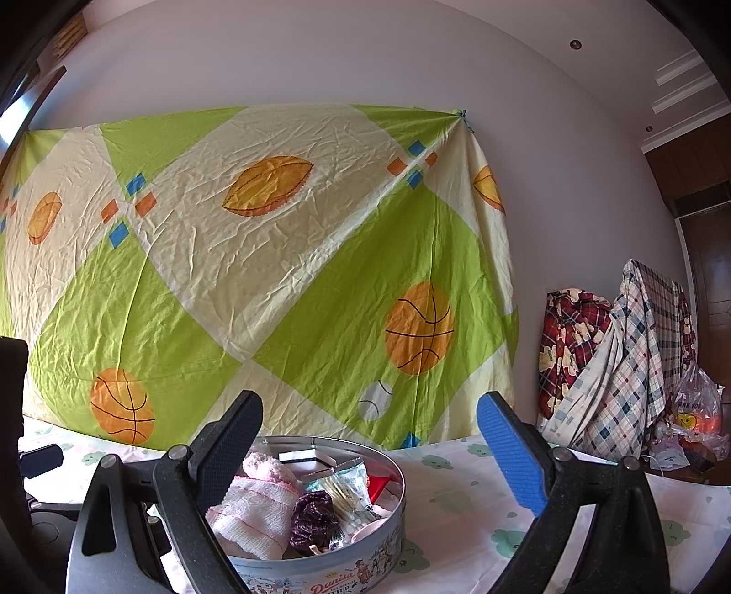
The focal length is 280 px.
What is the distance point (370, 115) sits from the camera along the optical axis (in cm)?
49.7

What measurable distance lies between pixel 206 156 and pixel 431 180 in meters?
0.448

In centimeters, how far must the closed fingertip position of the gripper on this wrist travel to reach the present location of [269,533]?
17.7

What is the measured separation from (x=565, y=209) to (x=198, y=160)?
38.11 inches

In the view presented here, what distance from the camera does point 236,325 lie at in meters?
0.398

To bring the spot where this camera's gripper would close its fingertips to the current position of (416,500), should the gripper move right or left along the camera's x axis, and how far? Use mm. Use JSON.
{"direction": "right", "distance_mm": 59}

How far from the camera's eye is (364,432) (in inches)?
18.14

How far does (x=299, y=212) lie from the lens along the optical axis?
0.436m

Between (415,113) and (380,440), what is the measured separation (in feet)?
2.338

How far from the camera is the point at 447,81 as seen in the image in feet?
1.884

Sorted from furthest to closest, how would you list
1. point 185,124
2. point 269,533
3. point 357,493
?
point 185,124 > point 357,493 > point 269,533

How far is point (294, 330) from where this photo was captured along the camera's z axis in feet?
1.430

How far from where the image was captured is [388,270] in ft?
1.628

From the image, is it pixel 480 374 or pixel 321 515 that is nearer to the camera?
pixel 321 515

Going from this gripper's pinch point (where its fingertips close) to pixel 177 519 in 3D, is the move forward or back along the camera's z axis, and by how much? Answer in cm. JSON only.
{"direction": "back", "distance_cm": 8.9}

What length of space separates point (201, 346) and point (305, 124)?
451 millimetres

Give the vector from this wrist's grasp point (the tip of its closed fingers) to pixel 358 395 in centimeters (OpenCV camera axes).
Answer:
(-1.8, 10.0, 33.5)

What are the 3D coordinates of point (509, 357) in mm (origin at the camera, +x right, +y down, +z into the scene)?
(278, 85, 501)

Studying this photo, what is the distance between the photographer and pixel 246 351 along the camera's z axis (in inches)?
15.86

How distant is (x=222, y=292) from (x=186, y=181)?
8.77 inches

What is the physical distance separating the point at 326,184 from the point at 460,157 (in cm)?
33.6

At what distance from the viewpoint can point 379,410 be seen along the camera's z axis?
46.9 cm

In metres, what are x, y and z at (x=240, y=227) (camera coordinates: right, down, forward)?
(-0.207, -0.140, 0.404)

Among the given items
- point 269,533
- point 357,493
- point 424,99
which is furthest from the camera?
point 424,99

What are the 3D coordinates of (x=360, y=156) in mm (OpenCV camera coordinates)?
(-15, -305, 480)

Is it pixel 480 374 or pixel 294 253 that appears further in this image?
pixel 480 374

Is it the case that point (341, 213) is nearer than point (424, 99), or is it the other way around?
point (341, 213)
